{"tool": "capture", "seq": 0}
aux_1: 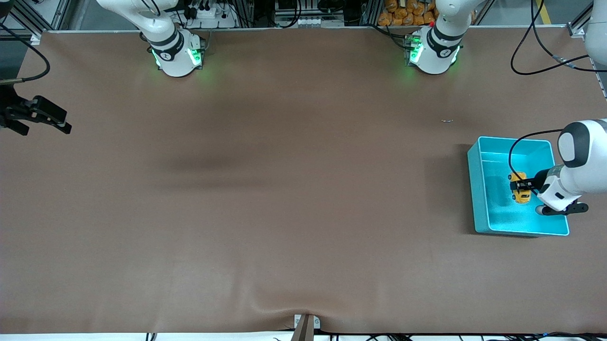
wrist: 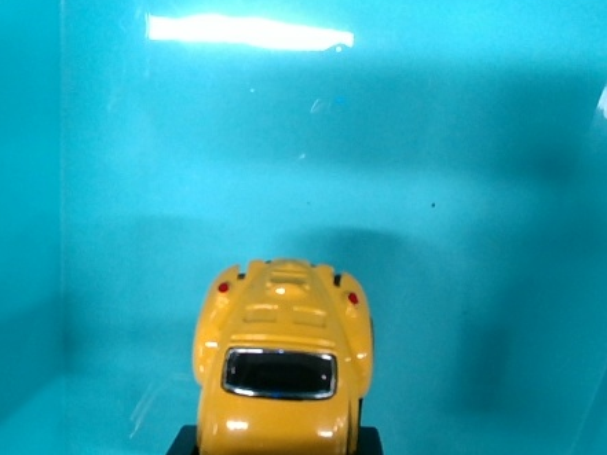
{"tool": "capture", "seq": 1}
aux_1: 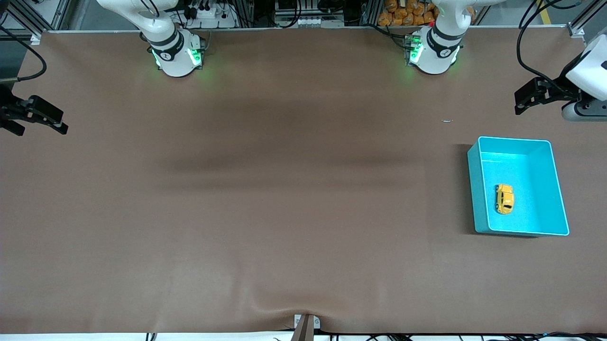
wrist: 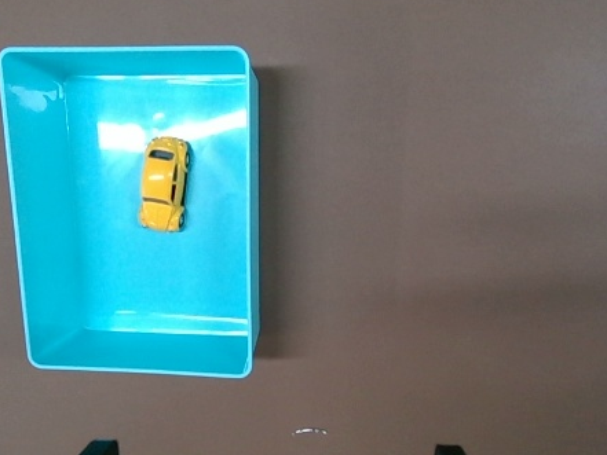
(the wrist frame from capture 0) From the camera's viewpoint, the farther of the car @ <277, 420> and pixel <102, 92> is pixel <102, 92>.
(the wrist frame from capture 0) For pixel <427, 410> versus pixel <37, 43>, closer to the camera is pixel <37, 43>.
